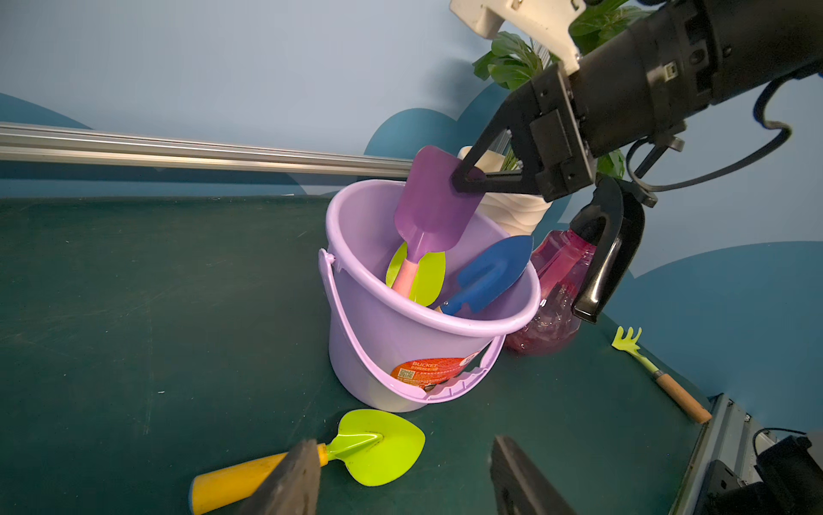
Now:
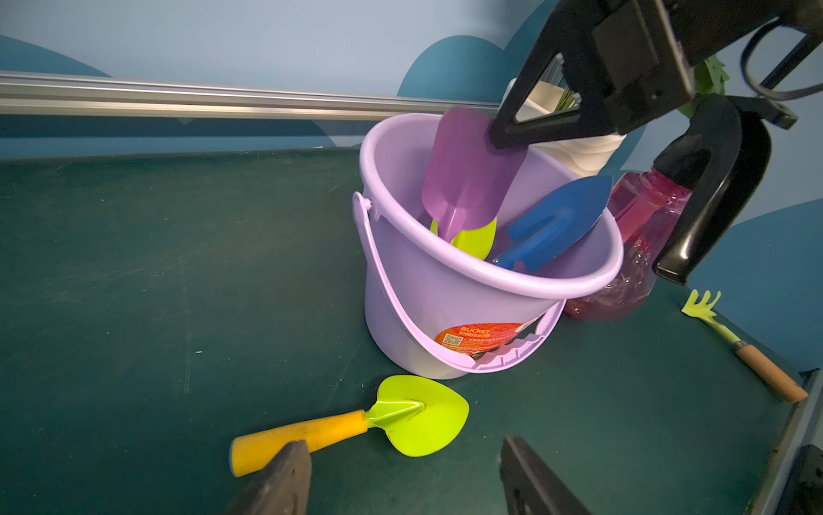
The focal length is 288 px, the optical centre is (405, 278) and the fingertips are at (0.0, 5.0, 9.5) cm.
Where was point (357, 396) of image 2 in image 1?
[319, 431]
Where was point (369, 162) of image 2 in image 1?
[334, 223]
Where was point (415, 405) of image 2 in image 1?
[373, 437]
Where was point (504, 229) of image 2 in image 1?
[452, 277]
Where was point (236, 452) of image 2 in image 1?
[197, 490]
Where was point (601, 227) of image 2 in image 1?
[525, 277]
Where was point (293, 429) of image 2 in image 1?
[256, 464]
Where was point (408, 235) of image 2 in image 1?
[365, 286]
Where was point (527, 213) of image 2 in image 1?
[470, 263]
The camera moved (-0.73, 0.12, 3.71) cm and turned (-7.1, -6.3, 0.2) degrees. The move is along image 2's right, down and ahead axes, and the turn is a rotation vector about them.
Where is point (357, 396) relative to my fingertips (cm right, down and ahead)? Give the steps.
Same point in image 1: (319, 431)
Lens distortion: small, but non-square pixels can throw off triangulation
Depth ≈ 26.8 cm
Right of the camera ≈ -4.5 cm
Down from the camera ≈ 10.2 cm
From the fingertips = (right, down, depth) − fingertips = (-4.5, 10.2, 26.8) − (0.0, 5.0, 9.5) = (-4.5, 5.2, 17.3) cm
Between the fingers? no
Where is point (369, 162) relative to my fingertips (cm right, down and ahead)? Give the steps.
Same point in image 1: (334, 223)
Lens distortion: small, but non-square pixels can throw off triangulation
Depth ≈ 18.1 cm
Right of the camera ≈ -2.3 cm
Down from the camera ≈ -6.8 cm
From the fingertips = (right, down, depth) − fingertips = (-2.3, -6.8, 18.1) − (0.0, 5.0, 9.5) = (-2.3, -11.8, 8.6) cm
Between the fingers? no
